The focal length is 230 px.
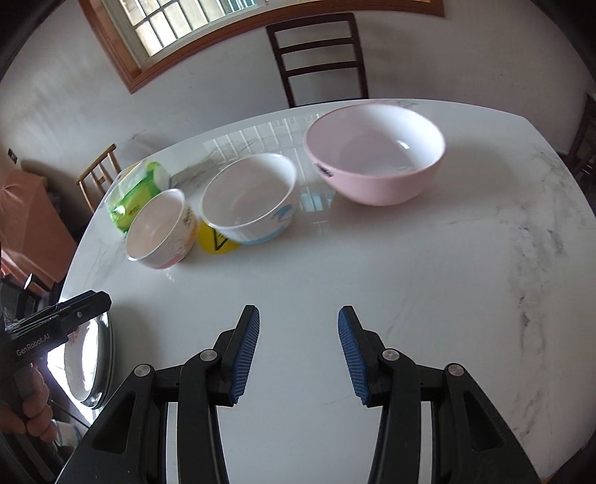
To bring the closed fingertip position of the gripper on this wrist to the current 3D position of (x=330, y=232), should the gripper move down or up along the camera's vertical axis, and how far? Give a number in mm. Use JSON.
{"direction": "up", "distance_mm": 59}

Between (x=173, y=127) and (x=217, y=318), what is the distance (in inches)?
47.42

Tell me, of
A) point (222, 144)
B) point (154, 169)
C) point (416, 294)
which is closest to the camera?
point (416, 294)

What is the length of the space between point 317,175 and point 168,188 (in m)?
0.299

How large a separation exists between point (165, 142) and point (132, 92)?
389 millimetres

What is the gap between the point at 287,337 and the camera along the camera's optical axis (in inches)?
8.20

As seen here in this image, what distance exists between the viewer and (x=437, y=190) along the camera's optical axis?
0.245 metres

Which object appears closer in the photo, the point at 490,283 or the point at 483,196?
the point at 490,283

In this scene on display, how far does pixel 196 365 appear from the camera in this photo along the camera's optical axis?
0.070 m

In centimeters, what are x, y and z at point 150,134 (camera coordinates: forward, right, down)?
(99.0, -84.0, -68.3)

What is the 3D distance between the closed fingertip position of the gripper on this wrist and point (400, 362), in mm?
69

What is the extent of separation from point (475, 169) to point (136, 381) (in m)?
0.408

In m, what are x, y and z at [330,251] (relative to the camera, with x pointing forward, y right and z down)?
(0.243, 0.036, -0.002)

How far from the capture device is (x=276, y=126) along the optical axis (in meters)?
0.415

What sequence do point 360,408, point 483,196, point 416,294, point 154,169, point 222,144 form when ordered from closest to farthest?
point 360,408, point 416,294, point 483,196, point 154,169, point 222,144

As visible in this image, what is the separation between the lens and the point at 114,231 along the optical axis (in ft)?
1.336

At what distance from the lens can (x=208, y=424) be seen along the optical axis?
46mm

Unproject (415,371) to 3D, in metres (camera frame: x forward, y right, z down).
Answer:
(0.065, 0.042, 0.042)

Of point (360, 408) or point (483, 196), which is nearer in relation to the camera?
point (360, 408)

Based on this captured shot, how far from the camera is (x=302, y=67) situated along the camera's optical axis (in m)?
0.687

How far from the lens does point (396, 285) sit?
0.205 meters

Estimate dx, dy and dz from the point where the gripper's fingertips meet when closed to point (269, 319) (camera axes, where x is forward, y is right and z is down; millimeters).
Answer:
(92, -28, 30)

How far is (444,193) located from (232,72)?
100.7 centimetres

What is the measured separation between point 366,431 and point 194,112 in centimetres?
129.3

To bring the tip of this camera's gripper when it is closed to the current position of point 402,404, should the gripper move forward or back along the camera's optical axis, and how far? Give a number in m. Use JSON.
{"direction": "back", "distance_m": 0.078}

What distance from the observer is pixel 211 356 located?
0.247 ft

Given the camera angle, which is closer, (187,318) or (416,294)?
(416,294)
